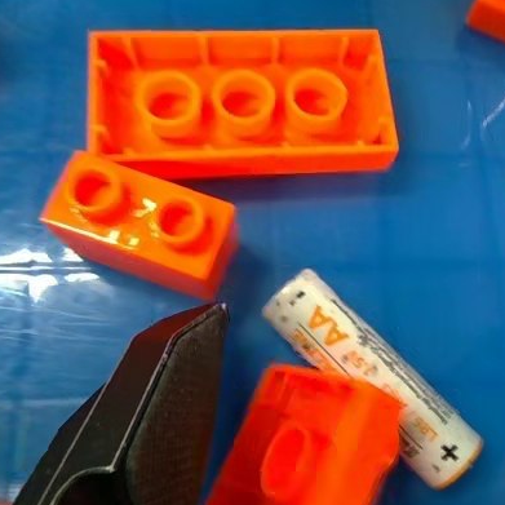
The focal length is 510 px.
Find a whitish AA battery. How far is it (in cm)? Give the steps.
Pixel: (389, 373)
Edge pixels: (283, 287), (465, 470)
Size in the image = sqrt((465 - 283)^2 + (470 - 287)^2) = 258 px
Actual size: about 5.1 cm
Depth = focal length * actual size / size in the image = 510 * 5.1 / 258 = 10.1 cm
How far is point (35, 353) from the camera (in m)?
0.105
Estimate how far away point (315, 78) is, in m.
0.113
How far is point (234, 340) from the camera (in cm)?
11.2
